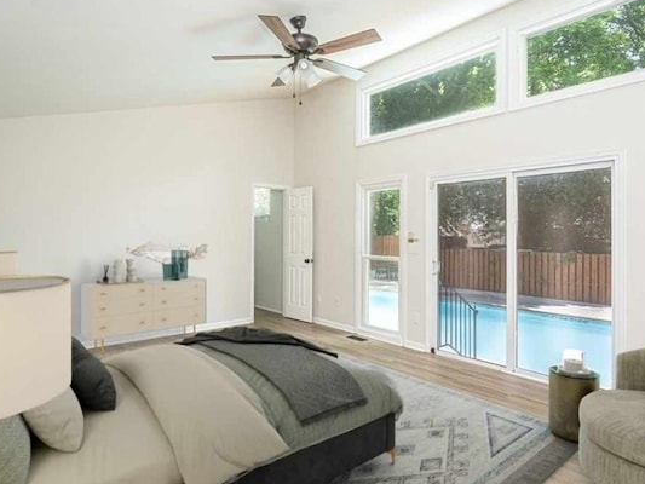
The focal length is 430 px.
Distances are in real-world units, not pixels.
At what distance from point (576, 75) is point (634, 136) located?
30.5 inches

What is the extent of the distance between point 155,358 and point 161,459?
2.51 ft

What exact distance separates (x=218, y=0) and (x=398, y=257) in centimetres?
336

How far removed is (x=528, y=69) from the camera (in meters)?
4.00

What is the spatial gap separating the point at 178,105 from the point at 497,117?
13.3 feet

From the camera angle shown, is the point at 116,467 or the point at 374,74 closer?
the point at 116,467

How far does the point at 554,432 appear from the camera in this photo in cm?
280

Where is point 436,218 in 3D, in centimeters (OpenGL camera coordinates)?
(129, 27, -478)

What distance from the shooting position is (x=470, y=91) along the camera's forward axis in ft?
14.8

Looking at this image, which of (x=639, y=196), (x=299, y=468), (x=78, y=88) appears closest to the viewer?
(x=299, y=468)

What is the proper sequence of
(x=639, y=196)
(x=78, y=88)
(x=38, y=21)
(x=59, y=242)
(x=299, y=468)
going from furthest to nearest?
(x=59, y=242)
(x=78, y=88)
(x=639, y=196)
(x=38, y=21)
(x=299, y=468)

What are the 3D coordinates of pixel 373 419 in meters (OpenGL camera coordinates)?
(0.28, -0.97, -2.35)

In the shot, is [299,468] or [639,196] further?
[639,196]

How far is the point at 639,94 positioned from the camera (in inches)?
129

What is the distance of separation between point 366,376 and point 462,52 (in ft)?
12.1

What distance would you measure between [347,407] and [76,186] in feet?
14.6

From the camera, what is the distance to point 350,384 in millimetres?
2331

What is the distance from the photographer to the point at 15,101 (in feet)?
13.6

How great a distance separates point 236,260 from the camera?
6328 mm

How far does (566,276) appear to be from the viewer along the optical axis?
3.73 m

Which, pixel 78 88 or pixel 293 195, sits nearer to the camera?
pixel 78 88

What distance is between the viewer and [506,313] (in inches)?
163

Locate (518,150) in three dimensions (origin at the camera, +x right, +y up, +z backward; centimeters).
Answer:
(186, 87, -400)
